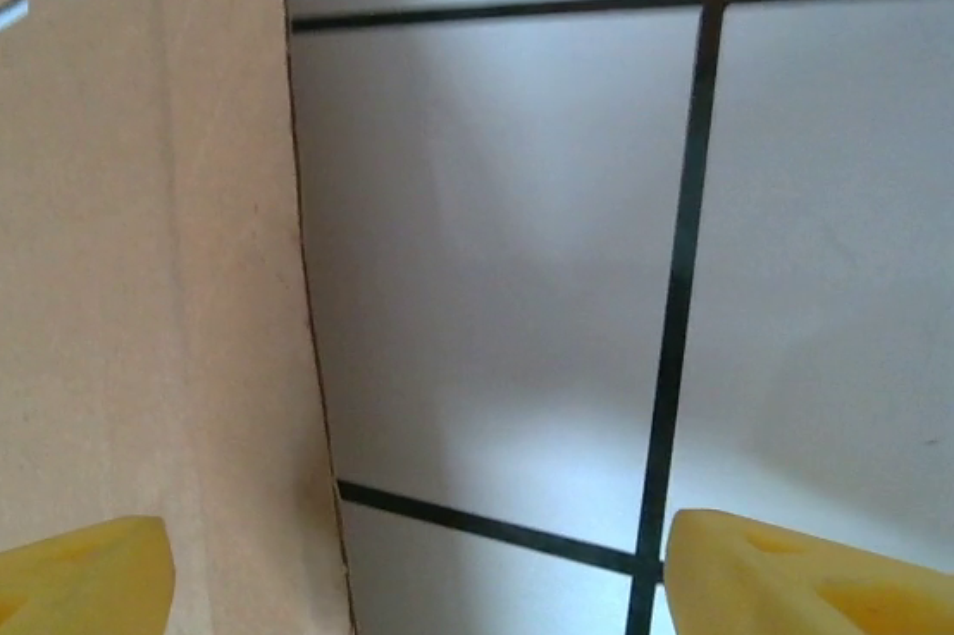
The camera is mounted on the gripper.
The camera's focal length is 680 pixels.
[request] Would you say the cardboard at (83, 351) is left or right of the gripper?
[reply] Left
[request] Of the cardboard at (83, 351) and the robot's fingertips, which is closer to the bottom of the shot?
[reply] The robot's fingertips
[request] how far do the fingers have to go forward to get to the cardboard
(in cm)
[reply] 8.0 centimeters
